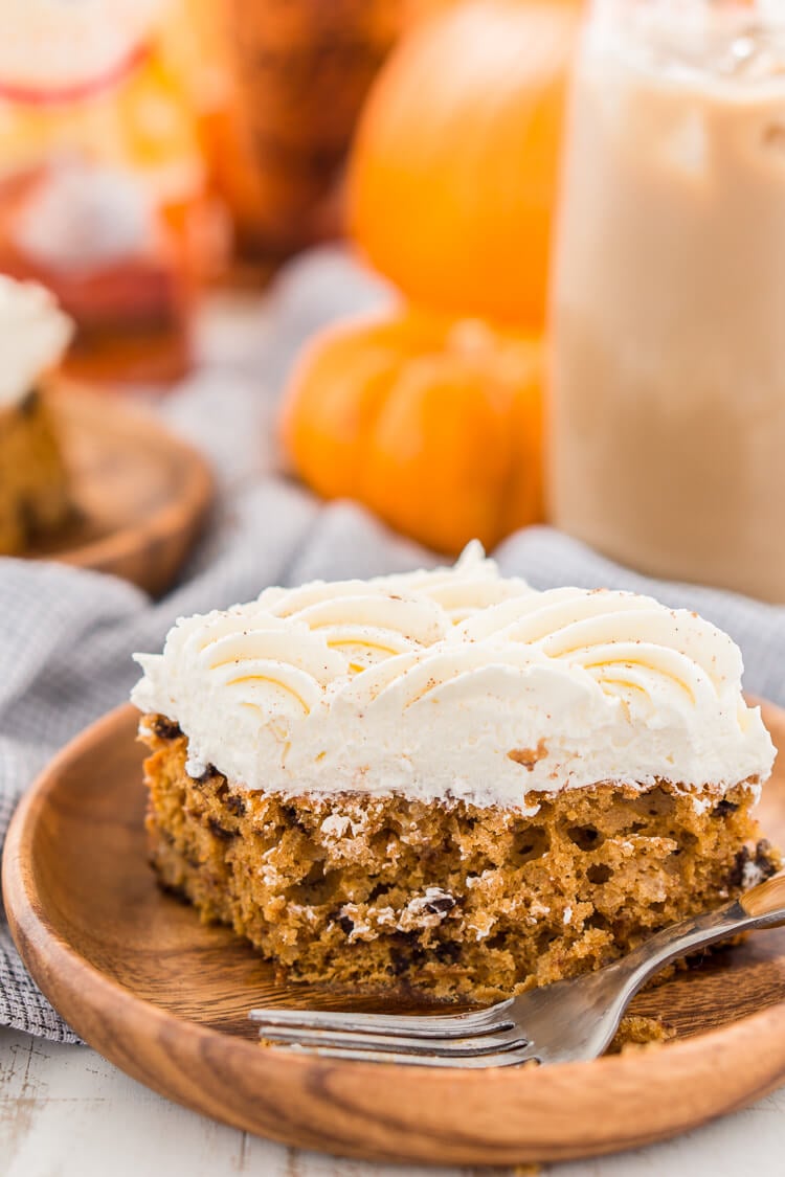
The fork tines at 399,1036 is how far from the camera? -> 31.9 centimetres.
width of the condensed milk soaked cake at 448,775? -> 9.1 centimetres.
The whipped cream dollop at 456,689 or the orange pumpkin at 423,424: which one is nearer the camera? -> The whipped cream dollop.
